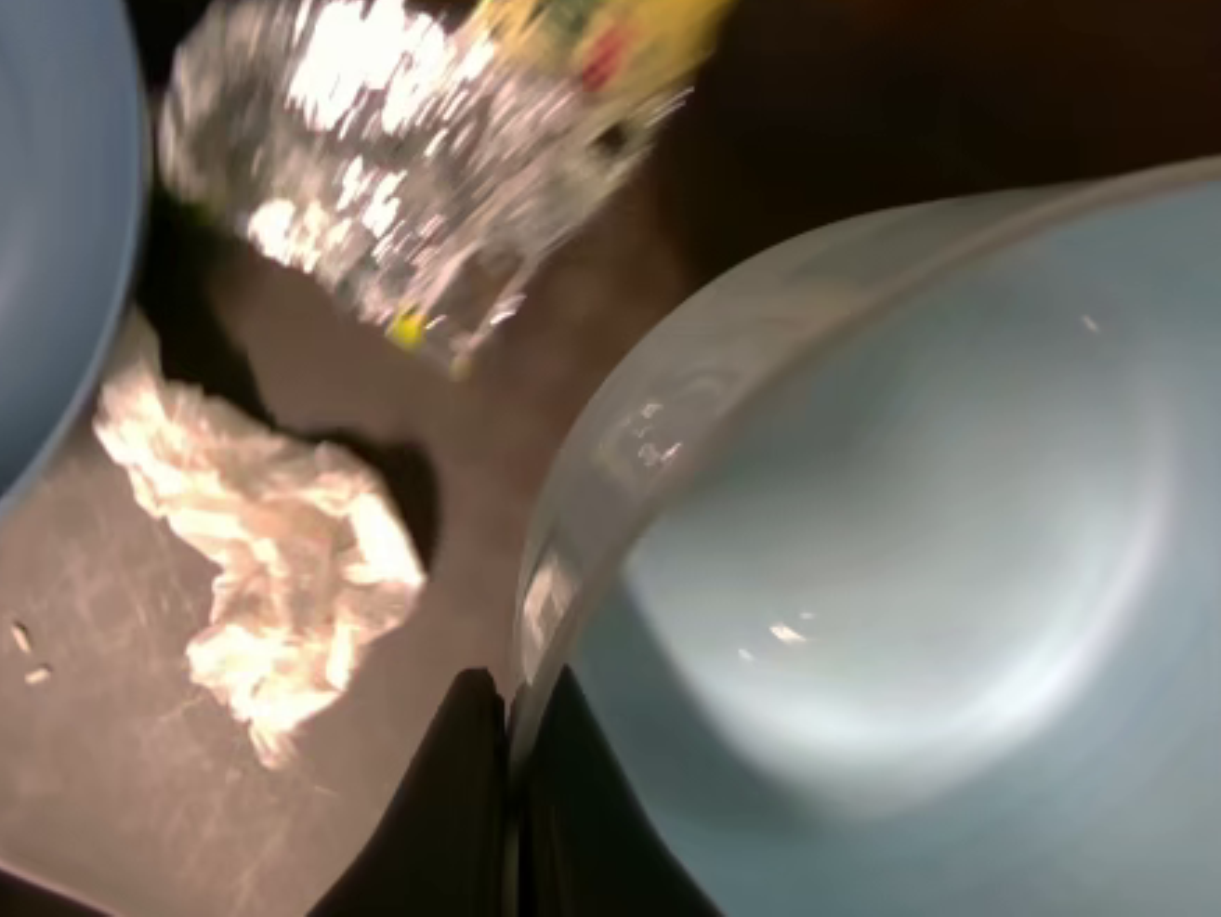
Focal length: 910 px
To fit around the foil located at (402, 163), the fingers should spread 6.6 centimeters.
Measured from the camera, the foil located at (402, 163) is 20.3 centimeters away.
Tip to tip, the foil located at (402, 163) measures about 9.4 centimeters.
